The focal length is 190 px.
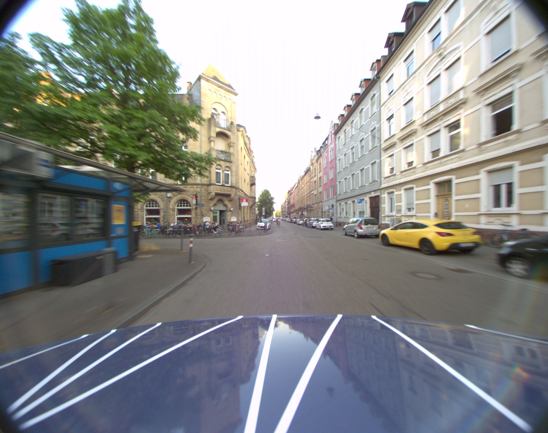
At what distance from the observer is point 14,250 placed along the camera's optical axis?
3.70 metres

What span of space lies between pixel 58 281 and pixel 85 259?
0.96 metres

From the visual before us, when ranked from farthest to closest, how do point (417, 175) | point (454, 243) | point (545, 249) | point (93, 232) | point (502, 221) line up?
1. point (417, 175)
2. point (502, 221)
3. point (454, 243)
4. point (93, 232)
5. point (545, 249)

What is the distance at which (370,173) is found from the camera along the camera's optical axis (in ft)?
69.4

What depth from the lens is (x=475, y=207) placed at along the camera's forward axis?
33.6 ft

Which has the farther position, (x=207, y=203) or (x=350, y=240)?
(x=207, y=203)

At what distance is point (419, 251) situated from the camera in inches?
328

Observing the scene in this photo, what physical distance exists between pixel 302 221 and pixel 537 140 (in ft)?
125

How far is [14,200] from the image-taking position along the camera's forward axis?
363cm

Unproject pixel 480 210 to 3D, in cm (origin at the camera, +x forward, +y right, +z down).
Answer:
(1000, 1067, -41)

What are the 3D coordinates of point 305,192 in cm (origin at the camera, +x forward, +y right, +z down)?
(6408, 1022, -855)

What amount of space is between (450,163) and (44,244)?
17.7 metres

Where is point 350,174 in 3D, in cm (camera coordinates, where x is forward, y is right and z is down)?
(2651, 1042, -600)

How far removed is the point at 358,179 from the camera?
2401cm

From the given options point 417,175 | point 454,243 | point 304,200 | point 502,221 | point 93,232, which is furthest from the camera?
point 304,200

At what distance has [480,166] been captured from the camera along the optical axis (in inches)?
393

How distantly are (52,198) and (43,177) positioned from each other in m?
0.68

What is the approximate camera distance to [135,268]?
621 centimetres

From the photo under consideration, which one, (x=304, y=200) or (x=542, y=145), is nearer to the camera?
(x=542, y=145)

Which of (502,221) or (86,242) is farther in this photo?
(502,221)

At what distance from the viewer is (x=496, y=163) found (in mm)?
9208

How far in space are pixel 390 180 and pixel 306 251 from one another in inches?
522

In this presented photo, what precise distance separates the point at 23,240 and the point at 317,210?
148 feet
